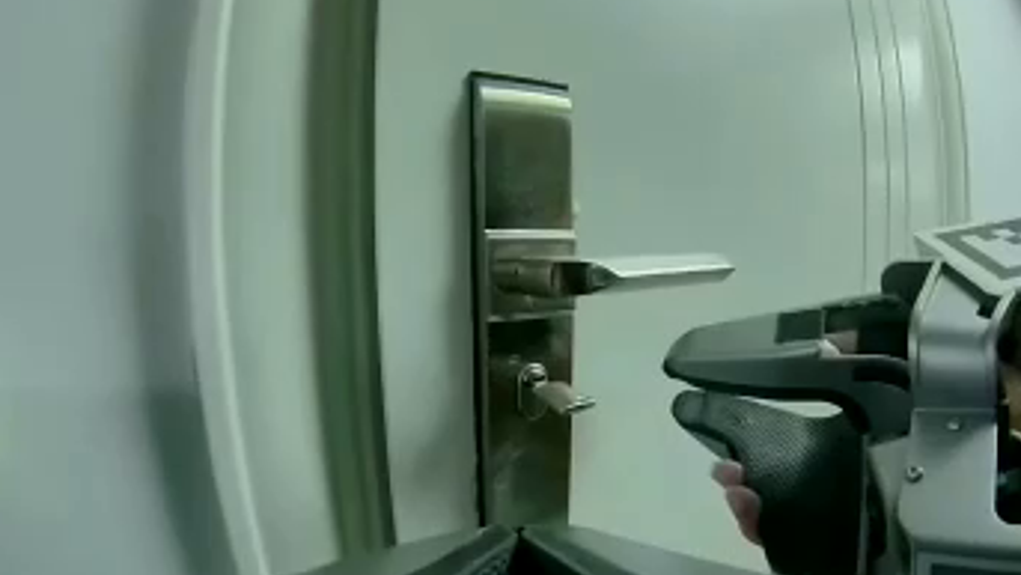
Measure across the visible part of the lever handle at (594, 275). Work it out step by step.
Real size: about 15.3 cm
Edges: (492, 277), (730, 273)
Apparent size = sqrt((730 - 492)^2 + (277 - 273)^2) = 238 px
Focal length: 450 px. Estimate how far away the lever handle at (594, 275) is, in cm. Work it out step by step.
Distance = focal length * real size / apparent size = 450 * 15.3 / 238 = 28.9 cm
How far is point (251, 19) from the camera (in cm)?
22.5
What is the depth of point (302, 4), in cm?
23.3
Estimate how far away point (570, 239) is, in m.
0.29
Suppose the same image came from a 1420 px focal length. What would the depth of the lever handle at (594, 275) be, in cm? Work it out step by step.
Distance = focal length * real size / apparent size = 1420 * 15.3 / 238 = 91.3 cm
